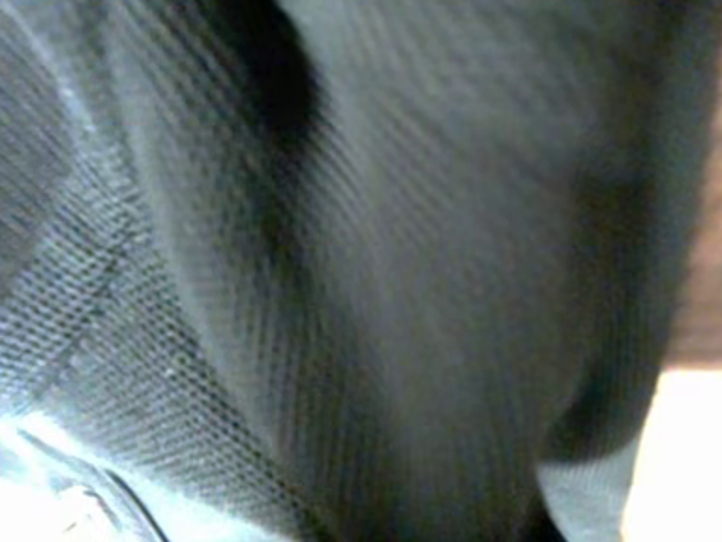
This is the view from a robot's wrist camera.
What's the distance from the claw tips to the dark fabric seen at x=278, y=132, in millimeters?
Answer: 55
